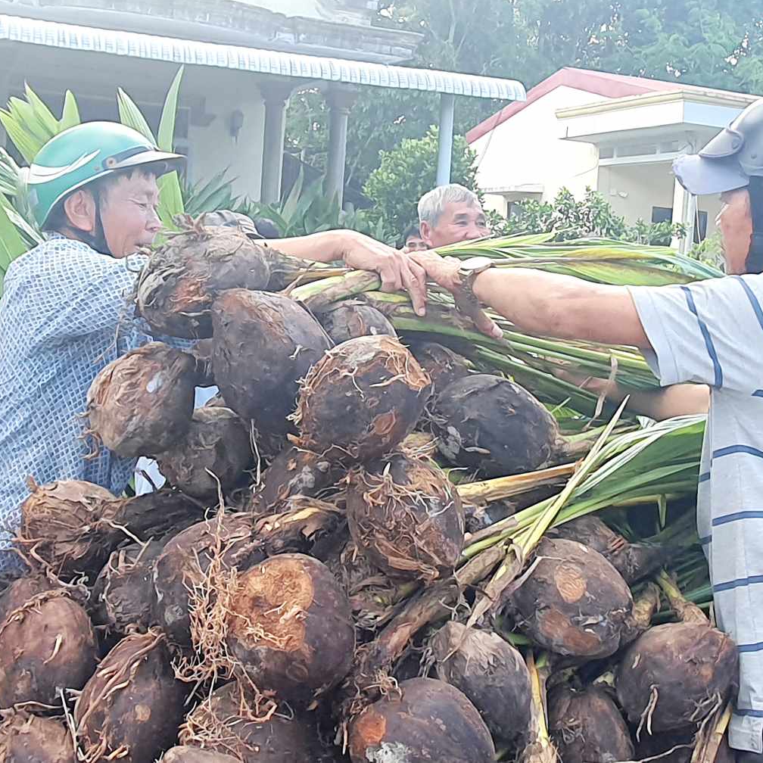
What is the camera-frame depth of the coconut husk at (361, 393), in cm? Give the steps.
Edges: (297, 401), (426, 401)
Actual size parallel to the image plane ~ 19.0 cm
Apparent size = 426 - 297 = 129 px
Focal length ~ 1030 px
Depth = focal length * actual size / apparent size = 1030 * 19.0 / 129 = 151.7 cm
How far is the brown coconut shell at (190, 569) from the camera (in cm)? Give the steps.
Edges: (249, 512), (156, 624)
Actual size parallel to the image plane ~ 21.4 cm
Apparent size = sqrt((249 - 156)**2 + (624 - 512)**2) = 146 px
Depth = focal length * actual size / apparent size = 1030 * 21.4 / 146 = 151.0 cm
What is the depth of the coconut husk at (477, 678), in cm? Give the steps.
Edges: (435, 633), (528, 734)
Actual size parallel to the image plane ~ 20.0 cm
Apparent size = sqrt((528 - 435)**2 + (734 - 633)**2) = 137 px
Depth = focal length * actual size / apparent size = 1030 * 20.0 / 137 = 150.4 cm
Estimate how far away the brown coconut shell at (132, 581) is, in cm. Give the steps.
Edges: (131, 543), (117, 634)
Actual size parallel to the image plane ~ 14.5 cm
Apparent size = sqrt((131 - 117)**2 + (634 - 543)**2) = 92 px
Depth = focal length * actual size / apparent size = 1030 * 14.5 / 92 = 162.3 cm
